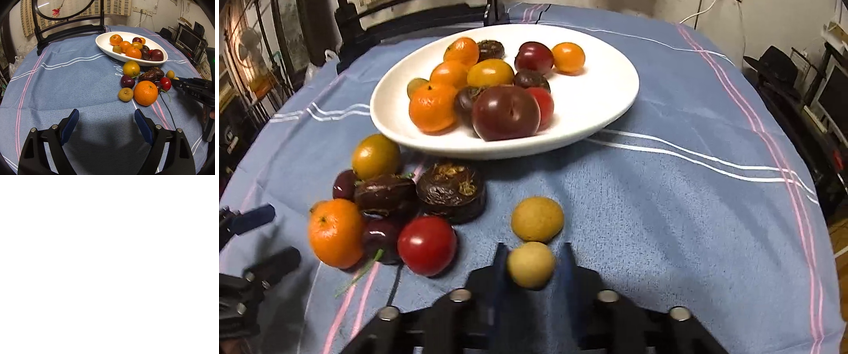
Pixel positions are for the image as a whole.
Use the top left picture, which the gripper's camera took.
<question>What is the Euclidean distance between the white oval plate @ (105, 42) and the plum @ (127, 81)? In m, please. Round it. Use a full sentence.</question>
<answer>distance from the white oval plate @ (105, 42) to the plum @ (127, 81) is roughly 0.20 metres</answer>
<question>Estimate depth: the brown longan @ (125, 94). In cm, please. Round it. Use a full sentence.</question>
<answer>The distance between the lens and the brown longan @ (125, 94) is 13 centimetres.</answer>
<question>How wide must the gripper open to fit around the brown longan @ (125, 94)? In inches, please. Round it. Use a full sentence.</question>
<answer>The real-world width of the brown longan @ (125, 94) is close to 1 inch.</answer>
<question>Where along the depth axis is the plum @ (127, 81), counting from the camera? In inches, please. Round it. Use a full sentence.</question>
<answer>In this image, the depth of the plum @ (127, 81) is roughly 6 inches.</answer>
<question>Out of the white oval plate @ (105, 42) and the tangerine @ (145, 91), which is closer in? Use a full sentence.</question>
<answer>In the depth comparison of the white oval plate @ (105, 42) and the tangerine @ (145, 91), the closer one is the tangerine.</answer>
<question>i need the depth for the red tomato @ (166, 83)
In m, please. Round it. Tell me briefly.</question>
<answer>The depth of the red tomato @ (166, 83) is 0.15 metres.</answer>
